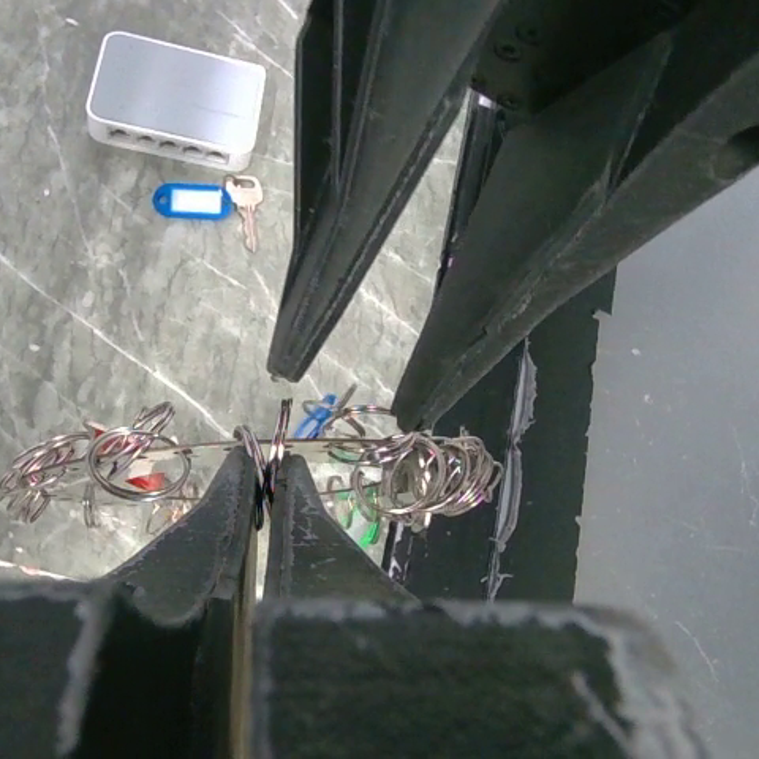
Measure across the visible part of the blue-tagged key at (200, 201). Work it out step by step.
Physical size ~ 4.9 cm
Opposite edges: (152, 199), (231, 203)
Size in pixels = sqrt((231 - 152)**2 + (203 - 199)**2) = 79 px
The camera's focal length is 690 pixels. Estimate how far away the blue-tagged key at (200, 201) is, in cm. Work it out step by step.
Distance = focal length * physical size / size in pixels = 690 * 4.9 / 79 = 42.8 cm
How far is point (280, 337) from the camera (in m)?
0.138
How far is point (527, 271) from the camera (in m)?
0.121
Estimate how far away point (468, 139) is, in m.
0.490
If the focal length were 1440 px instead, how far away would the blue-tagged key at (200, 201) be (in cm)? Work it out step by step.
Distance = focal length * physical size / size in pixels = 1440 * 4.9 / 79 = 89.3 cm
